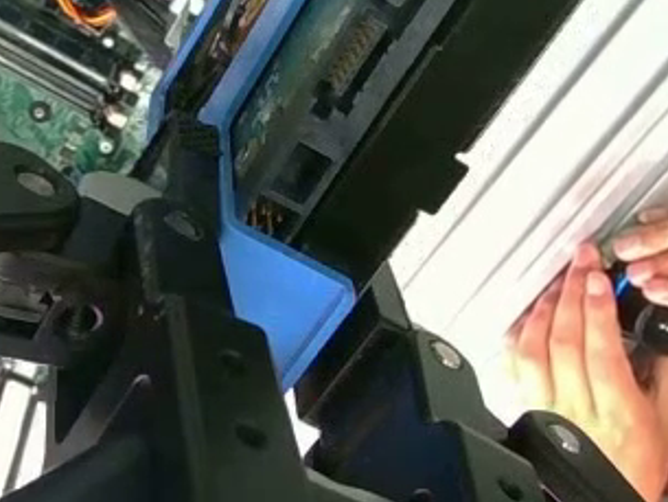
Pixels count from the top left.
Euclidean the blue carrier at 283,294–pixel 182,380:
4.5 cm
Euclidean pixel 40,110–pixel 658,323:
35.4 cm
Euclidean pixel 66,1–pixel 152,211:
29.7 cm
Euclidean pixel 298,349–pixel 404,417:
2.1 cm
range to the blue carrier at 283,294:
12.5 cm
